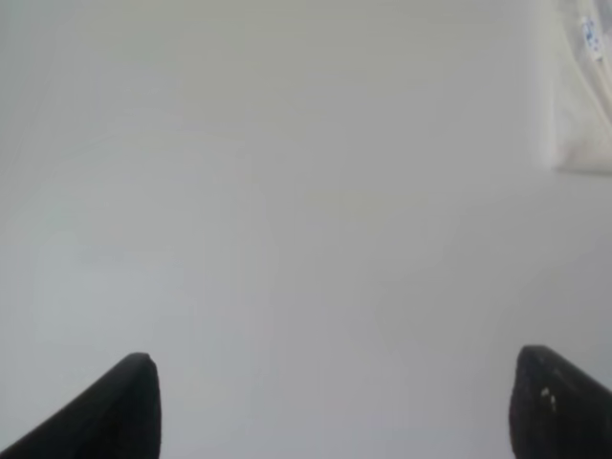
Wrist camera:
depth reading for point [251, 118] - 45.8 cm
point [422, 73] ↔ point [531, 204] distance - 13.0 cm
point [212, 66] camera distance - 46.7 cm
